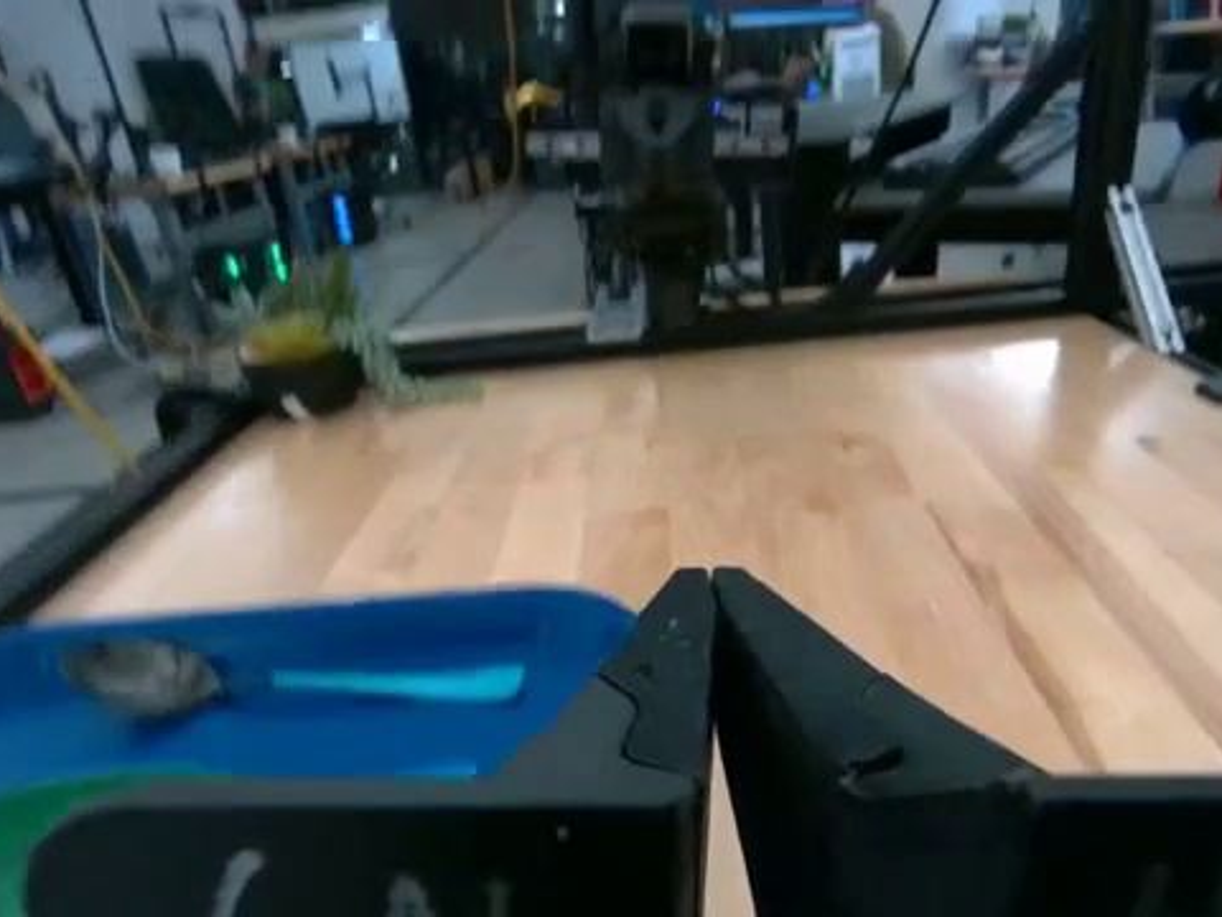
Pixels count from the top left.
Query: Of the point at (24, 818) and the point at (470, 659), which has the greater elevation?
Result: The point at (24, 818) is higher.
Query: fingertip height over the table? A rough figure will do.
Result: The drop is 166 millimetres.
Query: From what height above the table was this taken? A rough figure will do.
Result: It's 231 millimetres up.
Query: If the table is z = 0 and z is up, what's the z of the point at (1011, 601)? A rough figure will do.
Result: Its height is 0 millimetres.
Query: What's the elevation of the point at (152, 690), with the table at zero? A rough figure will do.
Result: Its height is 19 millimetres.
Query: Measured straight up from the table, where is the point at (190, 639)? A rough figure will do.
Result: It's 17 millimetres up.
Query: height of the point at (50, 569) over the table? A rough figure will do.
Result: Its height is 16 millimetres.
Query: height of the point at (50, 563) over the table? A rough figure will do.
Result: Its height is 19 millimetres.
